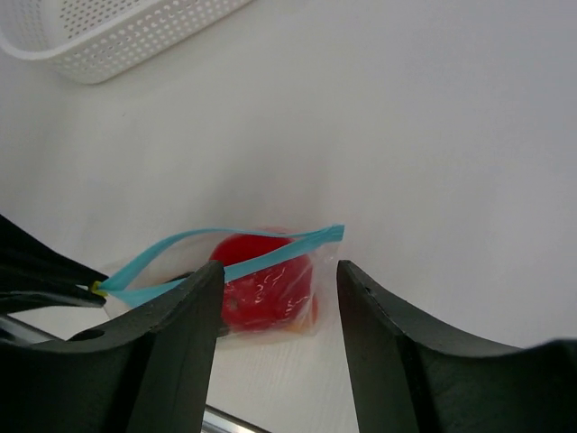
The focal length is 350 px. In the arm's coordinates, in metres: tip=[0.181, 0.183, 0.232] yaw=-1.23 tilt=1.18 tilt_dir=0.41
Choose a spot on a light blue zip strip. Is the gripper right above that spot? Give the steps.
Light blue zip strip: at (273, 257)
Spot straight below the gripper: (304, 292)
Gap right in the image ≈ -0.018 m
Gap up in the image ≈ 0.020 m
Image right, in the arm's axes = (cos(yaw), sin(yaw)) = (cos(-1.23), sin(-1.23)) = (0.334, -0.942)
Image up, in the arm's axes = (-sin(yaw), cos(yaw)) = (0.942, 0.334)
Move = gap right × image right + gap up × image up = -0.018 × (0.334, -0.942) + 0.020 × (0.942, 0.334) = (0.013, 0.024) m
New position = tip + move = (0.181, 0.183) + (0.013, 0.024) = (0.194, 0.207) m
Distance to move = √(0.013² + 0.024²) = 0.027 m
Lined up (within 0.02 m)? 0.027 ≥ 0.02, so no
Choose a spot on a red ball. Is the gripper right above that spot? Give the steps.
Red ball: at (265, 299)
Spot straight below the gripper: (304, 292)
Gap right in the image ≈ -0.026 m
Gap up in the image ≈ -0.006 m
Image right, in the arm's axes = (cos(yaw), sin(yaw)) = (cos(-1.23), sin(-1.23)) = (0.334, -0.942)
Image up, in the arm's axes = (-sin(yaw), cos(yaw)) = (0.942, 0.334)
Move = gap right × image right + gap up × image up = -0.026 × (0.334, -0.942) + (-0.006) × (0.942, 0.334) = (-0.014, 0.022) m
New position = tip + move = (0.181, 0.183) + (-0.014, 0.022) = (0.167, 0.205) m
Distance to move = √((-0.014)² + 0.022²) = 0.026 m
Lined up (within 0.02 m)? 0.026 ≥ 0.02, so no
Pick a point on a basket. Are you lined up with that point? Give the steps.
Basket: at (91, 40)
Spot straight below the gripper: (304, 292)
Gap right in the image ≈ -0.234 m
Gap up in the image ≈ 0.277 m
Image right, in the arm's axes = (cos(yaw), sin(yaw)) = (cos(-1.23), sin(-1.23)) = (0.334, -0.942)
Image up, in the arm's axes = (-sin(yaw), cos(yaw)) = (0.942, 0.334)
Move = gap right × image right + gap up × image up = -0.234 × (0.334, -0.942) + 0.277 × (0.942, 0.334) = (0.183, 0.313) m
New position = tip + move = (0.181, 0.183) + (0.183, 0.313) = (0.364, 0.496) m
Distance to move = √(0.183² + 0.313²) = 0.363 m
Lined up (within 0.02 m)? 0.363 ≥ 0.02, so no
